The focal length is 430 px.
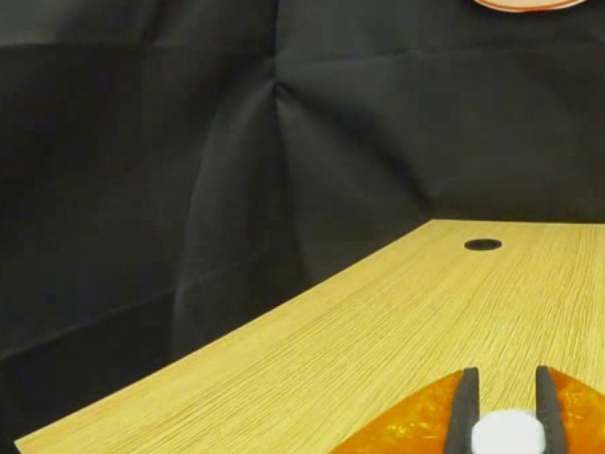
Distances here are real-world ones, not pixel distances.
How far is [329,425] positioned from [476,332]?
0.178m

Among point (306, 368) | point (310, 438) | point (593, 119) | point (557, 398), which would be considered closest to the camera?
point (557, 398)

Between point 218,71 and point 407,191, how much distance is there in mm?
417

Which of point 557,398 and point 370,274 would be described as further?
point 370,274

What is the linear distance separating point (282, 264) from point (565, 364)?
1.878ft

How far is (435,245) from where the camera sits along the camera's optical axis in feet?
2.070

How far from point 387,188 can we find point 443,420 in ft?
2.255

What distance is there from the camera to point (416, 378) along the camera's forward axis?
0.301 m

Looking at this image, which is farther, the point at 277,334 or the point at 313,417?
the point at 277,334

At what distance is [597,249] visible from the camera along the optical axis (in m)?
0.491

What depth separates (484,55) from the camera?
0.600m

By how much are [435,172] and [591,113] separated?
0.985 feet

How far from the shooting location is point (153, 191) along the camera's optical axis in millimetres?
598

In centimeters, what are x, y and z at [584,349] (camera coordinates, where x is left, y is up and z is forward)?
(-21.9, -12.3, 28.2)

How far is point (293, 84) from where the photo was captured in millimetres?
744

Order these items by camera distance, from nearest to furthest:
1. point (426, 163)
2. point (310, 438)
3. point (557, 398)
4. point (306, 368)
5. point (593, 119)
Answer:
point (557, 398) → point (310, 438) → point (306, 368) → point (593, 119) → point (426, 163)

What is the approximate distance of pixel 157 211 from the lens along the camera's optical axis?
604 millimetres

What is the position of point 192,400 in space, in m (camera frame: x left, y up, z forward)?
(0.103, -0.148, 0.308)

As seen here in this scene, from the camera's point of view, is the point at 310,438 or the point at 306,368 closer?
the point at 310,438

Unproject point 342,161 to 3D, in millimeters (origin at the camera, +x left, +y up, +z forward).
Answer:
(-70, 132, 766)

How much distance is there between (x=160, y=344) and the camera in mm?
605

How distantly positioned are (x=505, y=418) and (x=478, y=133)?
65.6 centimetres

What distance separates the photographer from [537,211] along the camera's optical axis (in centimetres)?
65.1
